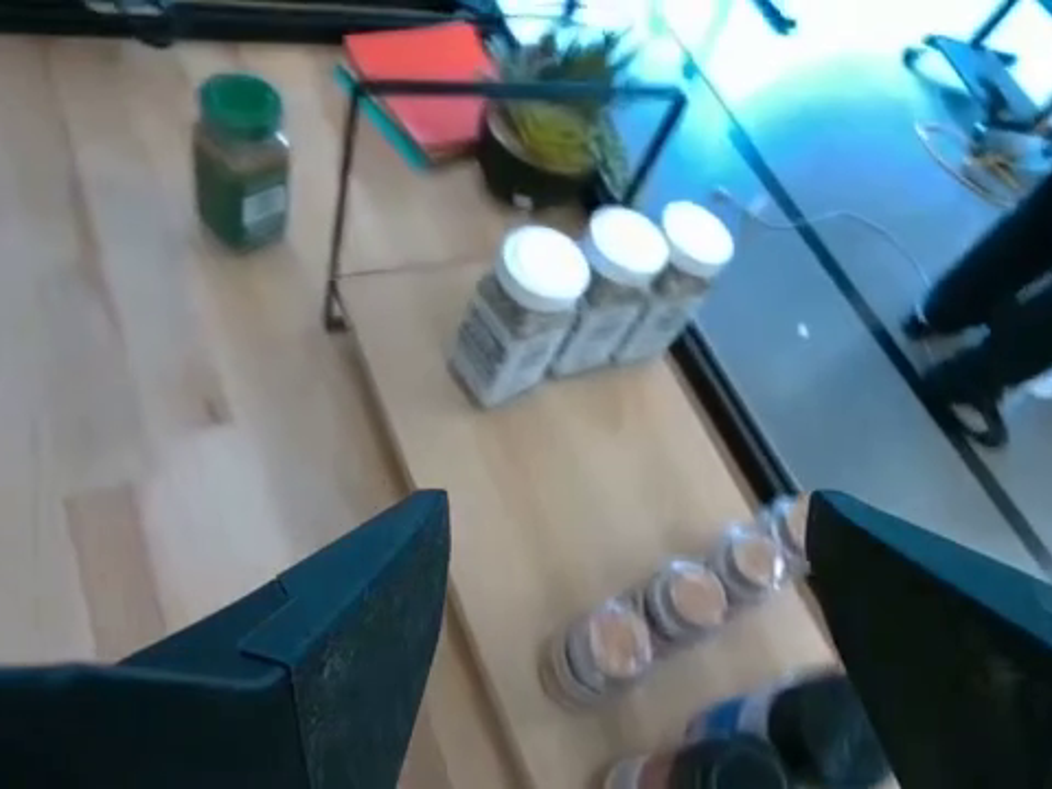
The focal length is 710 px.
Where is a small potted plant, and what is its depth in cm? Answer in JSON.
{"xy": [549, 141], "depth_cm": 52.9}
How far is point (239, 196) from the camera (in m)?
0.422
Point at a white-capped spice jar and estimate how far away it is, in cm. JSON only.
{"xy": [695, 231], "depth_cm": 40.3}
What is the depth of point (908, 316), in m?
2.086
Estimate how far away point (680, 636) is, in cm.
33.3
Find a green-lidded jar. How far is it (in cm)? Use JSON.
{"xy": [237, 139], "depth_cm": 39.2}
